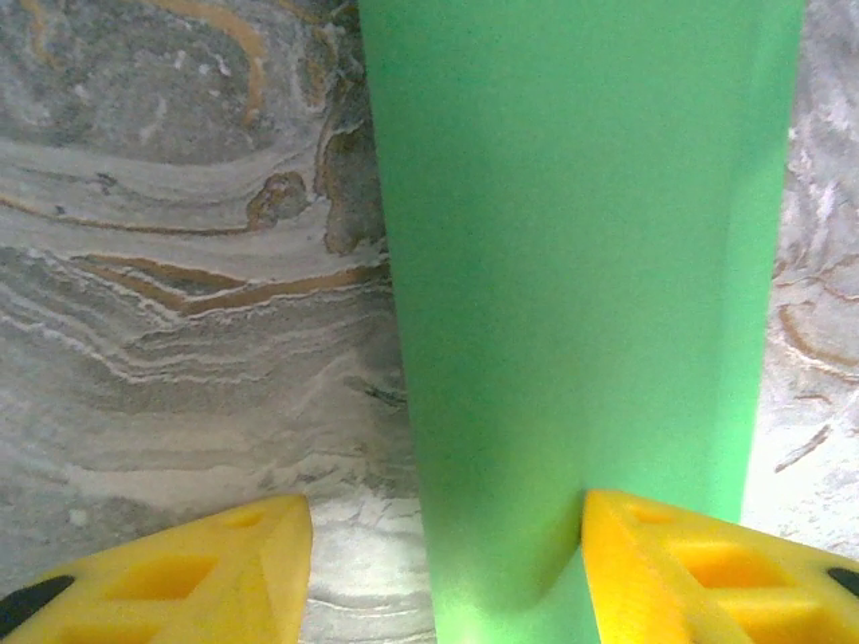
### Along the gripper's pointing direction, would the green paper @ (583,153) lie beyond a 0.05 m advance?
no

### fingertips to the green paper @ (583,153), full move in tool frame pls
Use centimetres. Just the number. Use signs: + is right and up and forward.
2.4, 5.9, 2.8

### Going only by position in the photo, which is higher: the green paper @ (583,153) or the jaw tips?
the green paper @ (583,153)

